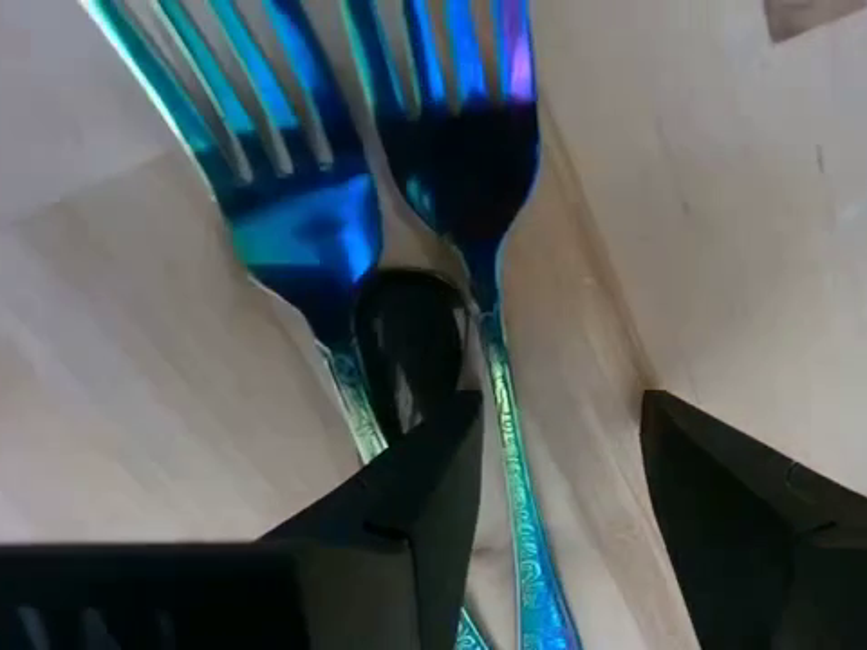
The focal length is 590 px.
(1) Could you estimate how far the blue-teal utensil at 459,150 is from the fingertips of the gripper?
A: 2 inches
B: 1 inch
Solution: A
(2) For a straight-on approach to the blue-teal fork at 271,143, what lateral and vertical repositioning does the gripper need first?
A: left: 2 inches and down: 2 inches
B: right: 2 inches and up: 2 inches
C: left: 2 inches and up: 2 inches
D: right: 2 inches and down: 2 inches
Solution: C
